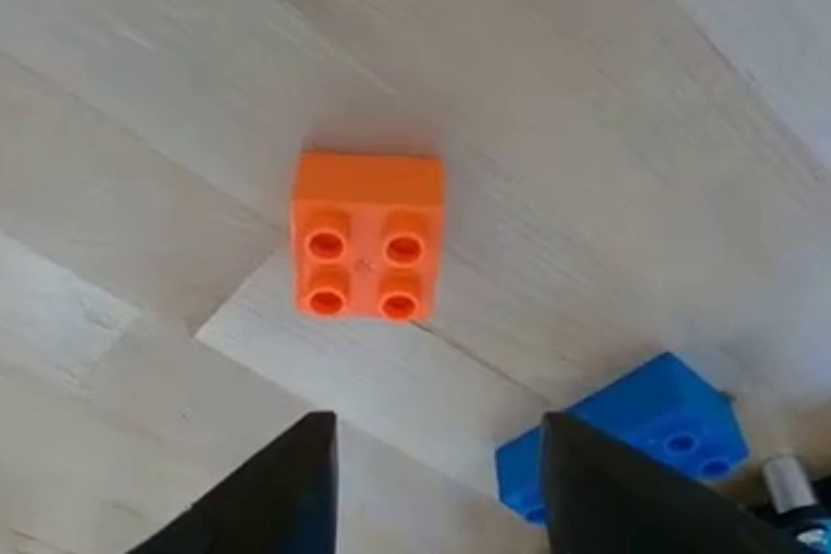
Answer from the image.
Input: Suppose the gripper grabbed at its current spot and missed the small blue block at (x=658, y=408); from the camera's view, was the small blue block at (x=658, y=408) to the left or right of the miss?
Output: Right
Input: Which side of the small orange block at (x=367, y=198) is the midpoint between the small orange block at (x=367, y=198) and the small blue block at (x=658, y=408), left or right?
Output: Right
